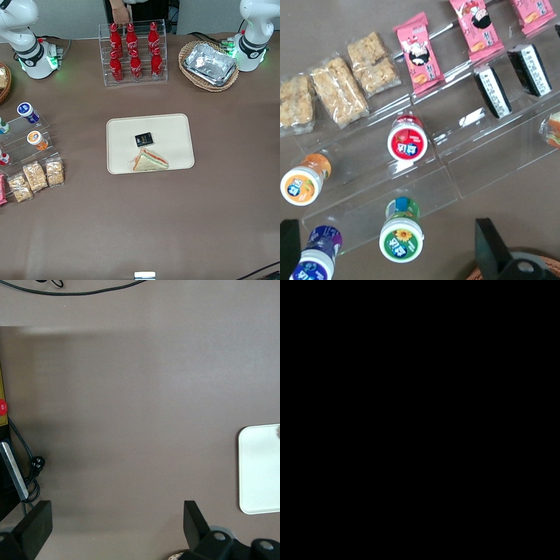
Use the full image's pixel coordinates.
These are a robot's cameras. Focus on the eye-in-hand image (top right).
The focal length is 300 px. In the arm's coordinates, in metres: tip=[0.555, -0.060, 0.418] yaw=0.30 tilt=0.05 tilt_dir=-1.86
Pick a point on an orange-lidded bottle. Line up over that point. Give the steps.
Orange-lidded bottle: pixel (303, 179)
Going straight down, the gripper lands at: (408, 125)
Error right in the picture ≈ -0.150 m
Error up in the picture ≈ -0.073 m
Picture right, in the arm's axes = (cos(yaw), sin(yaw)) = (cos(0.30), sin(0.30)) = (0.955, 0.296)
Picture up, in the arm's axes = (-sin(yaw), cos(yaw)) = (-0.296, 0.955)
Move = error right * picture right + error up * picture up = -0.150 * (0.955, 0.296) + (-0.073) * (-0.296, 0.955) = (-0.122, -0.114) m
Goal = tip + move = (0.555, -0.060) + (-0.122, -0.114) = (0.433, -0.174) m
Length of the move = sqrt((-0.122)^2 + (-0.114)^2) = 0.167 m
Already lined up (within 0.02 m)? 0.167 >= 0.02, so no
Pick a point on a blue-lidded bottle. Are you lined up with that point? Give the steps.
Blue-lidded bottle: pixel (314, 260)
Going straight down, the gripper lands at: (408, 125)
Error right in the picture ≈ -0.122 m
Error up in the picture ≈ -0.160 m
Picture right, in the arm's axes = (cos(yaw), sin(yaw)) = (cos(0.30), sin(0.30)) = (0.955, 0.296)
Picture up, in the arm's axes = (-sin(yaw), cos(yaw)) = (-0.296, 0.955)
Move = error right * picture right + error up * picture up = -0.122 * (0.955, 0.296) + (-0.160) * (-0.296, 0.955) = (-0.069, -0.189) m
Goal = tip + move = (0.555, -0.060) + (-0.069, -0.189) = (0.486, -0.249) m
Length of the move = sqrt((-0.069)^2 + (-0.189)^2) = 0.201 m
Lined up (within 0.02 m)? 0.201 >= 0.02, so no
